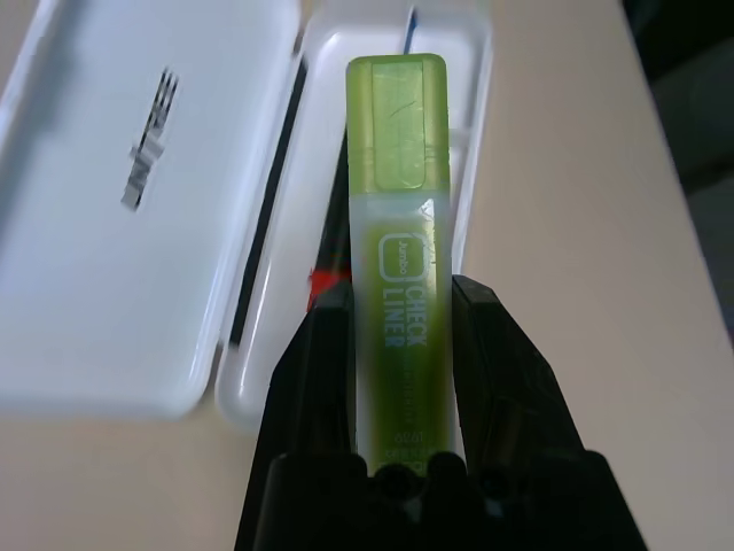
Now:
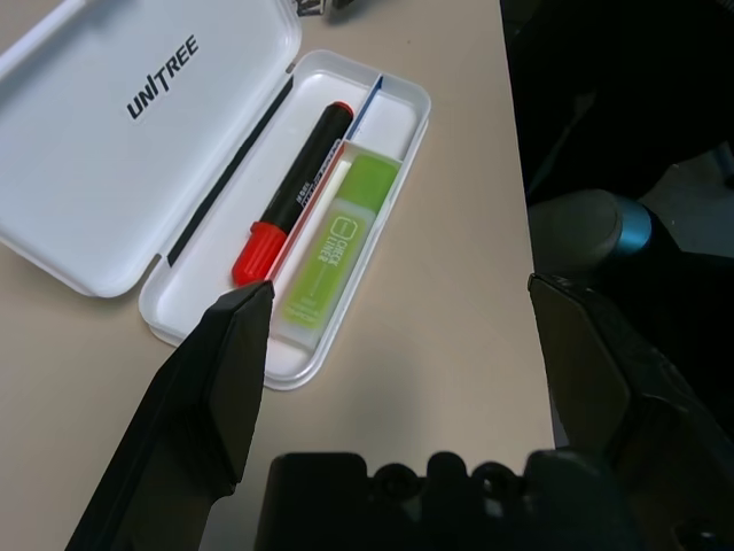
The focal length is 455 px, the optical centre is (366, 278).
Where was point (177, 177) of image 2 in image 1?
[209, 247]
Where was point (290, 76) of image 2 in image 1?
[301, 56]
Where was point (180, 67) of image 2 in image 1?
[166, 116]
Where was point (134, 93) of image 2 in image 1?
[124, 183]
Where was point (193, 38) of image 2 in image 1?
[168, 71]
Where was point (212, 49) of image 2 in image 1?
[197, 75]
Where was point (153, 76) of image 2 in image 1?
[137, 147]
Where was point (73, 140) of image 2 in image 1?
[78, 272]
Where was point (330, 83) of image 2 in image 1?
[352, 40]
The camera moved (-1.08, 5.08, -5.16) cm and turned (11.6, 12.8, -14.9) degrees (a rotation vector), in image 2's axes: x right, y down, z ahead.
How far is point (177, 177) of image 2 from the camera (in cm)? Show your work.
Same point in image 1: (209, 247)
Lens distortion: small
Corrected for the turn = (209, 247) rotated by (-11.6, -12.8, 14.9) degrees = (88, 282)
Parallax in y = 282 − 177 = 105 px
Pixels from centre = 282 − 278 = 4 px
Depth = (focal length × move down − pixels from centre × move ahead) ÷ parallax = (455 × 5.08 − 4 × (-5.16)) ÷ 105 = (2311.4 − (-20.64)) ÷ 105 = 2332.04 ÷ 105 = 22.2 cm
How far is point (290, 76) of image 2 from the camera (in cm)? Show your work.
Same point in image 1: (301, 56)
Lens distortion: small
Corrected for the turn = (301, 56) rotated by (-11.6, -12.8, 14.9) degrees = (250, 132)
Parallax in y = 132 − 76 = 56 px
Pixels from centre = 132 − 278 = -146 px
Depth = (focal length × move down − pixels from centre × move ahead) ÷ parallax = (455 × 5.08 − (-146) × (-5.16)) ÷ 56 = (2311.4 − 753.36) ÷ 56 = 1558.04 ÷ 56 = 27.8 cm
